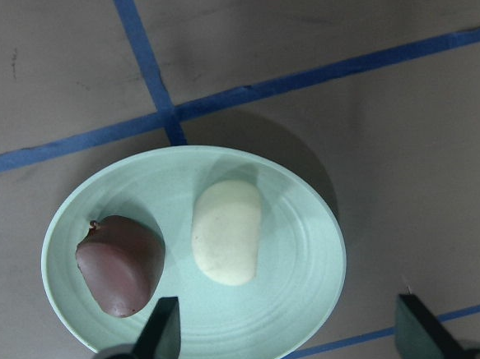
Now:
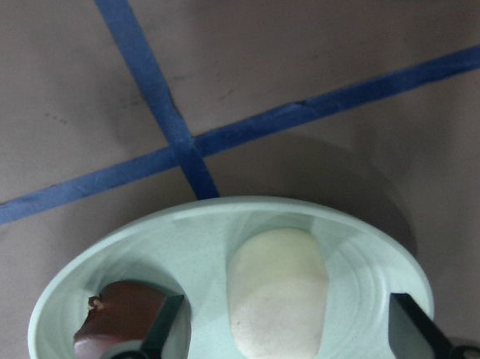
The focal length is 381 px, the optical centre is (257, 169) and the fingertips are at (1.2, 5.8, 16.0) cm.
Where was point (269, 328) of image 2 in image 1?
[218, 242]
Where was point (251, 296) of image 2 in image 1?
[206, 216]
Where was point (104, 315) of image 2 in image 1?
[101, 232]
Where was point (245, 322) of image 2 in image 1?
[201, 237]
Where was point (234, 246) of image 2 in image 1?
[199, 193]
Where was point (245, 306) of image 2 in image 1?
[201, 223]
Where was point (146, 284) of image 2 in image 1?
[133, 220]
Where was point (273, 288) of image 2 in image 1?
[221, 210]
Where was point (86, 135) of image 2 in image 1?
[101, 100]
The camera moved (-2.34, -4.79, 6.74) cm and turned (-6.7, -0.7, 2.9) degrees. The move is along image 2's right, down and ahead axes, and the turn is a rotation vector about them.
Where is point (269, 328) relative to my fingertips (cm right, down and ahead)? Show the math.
In image 1: (218, 242)
Lens distortion: small
Without the rotation = (218, 242) rotated by (6.7, 0.7, -2.9) degrees = (226, 198)
Shift in y = 198 - 328 = -130 px
Pixels from centre = 198 - 169 = 29 px
Depth = (focal length × move down - pixels from centre × move ahead) / shift = (381 × (-4.79) - 29 × 6.74) / (-130) = (-1824.99 - 195.46) / (-130) = -2020.45 / (-130) = 15.5 cm
Right of the camera = (x - centre x) × depth / focal length = (269 - 257) × 15.5 / 381 = 0.5 cm
Down from the camera = (y - centre y) × depth / focal length = (328 - 169) × 15.5 / 381 = 6.5 cm
From the fingertips = (right, down, depth) - fingertips = (0.5, 6.5, 15.5) - (1.2, 5.8, 16.0) = (-0.7, 0.7, -0.5) cm
Between the fingers? yes
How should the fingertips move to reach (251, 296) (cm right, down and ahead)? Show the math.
In image 1: (206, 216)
Lens distortion: small
Without the rotation = (206, 216) rotated by (6.7, 0.7, -2.9) degrees = (212, 174)
Shift in y = 174 - 296 = -122 px
Pixels from centre = 174 - 169 = 5 px
Depth = (focal length × move down - pixels from centre × move ahead) / shift = (381 × (-4.79) - 5 × 6.74) / (-122) = (-1824.99 - 33.7) / (-122) = -1858.69 / (-122) = 15.2 cm
Right of the camera = (x - centre x) × depth / focal length = (251 - 257) × 15.2 / 381 = -0.2 cm
Down from the camera = (y - centre y) × depth / focal length = (296 - 169) × 15.2 / 381 = 5.1 cm
From the fingertips = (right, down, depth) - fingertips = (-0.2, 5.1, 15.2) - (1.2, 5.8, 16.0) = (-1.4, -0.7, -0.8) cm
Between the fingers? yes
